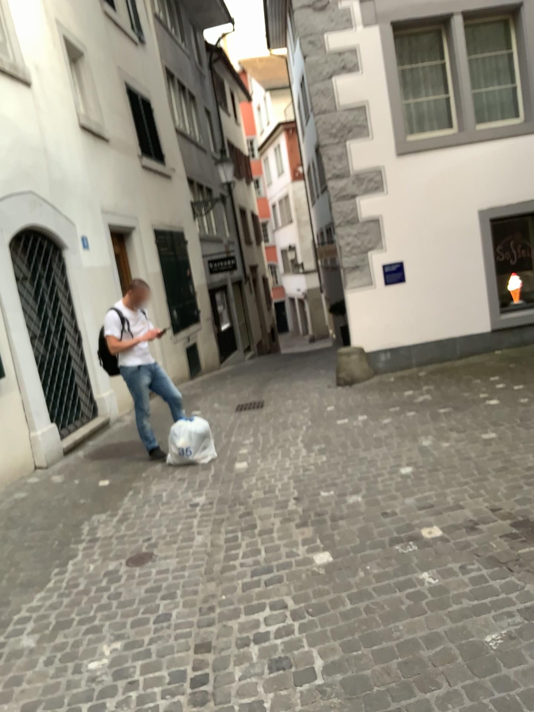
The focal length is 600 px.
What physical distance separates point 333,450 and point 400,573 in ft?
6.81

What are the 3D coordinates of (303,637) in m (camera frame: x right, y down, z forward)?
(0.15, 1.18, 2.50)

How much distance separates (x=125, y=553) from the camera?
3.63 meters

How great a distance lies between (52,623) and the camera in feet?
9.73

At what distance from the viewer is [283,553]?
3250 mm

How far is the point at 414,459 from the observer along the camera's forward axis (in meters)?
4.26

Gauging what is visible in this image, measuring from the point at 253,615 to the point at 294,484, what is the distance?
1592 mm

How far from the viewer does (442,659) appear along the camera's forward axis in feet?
7.15

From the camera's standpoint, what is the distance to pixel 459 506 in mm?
3342

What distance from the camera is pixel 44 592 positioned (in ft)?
10.8

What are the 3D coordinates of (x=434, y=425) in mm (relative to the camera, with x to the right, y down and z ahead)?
(1366, 590, 4953)

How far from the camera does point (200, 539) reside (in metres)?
3.65

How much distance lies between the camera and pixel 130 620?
2883 millimetres

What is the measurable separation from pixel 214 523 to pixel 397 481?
1.22 meters

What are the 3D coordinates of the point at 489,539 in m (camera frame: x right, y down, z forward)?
(1.07, 0.90, 2.91)
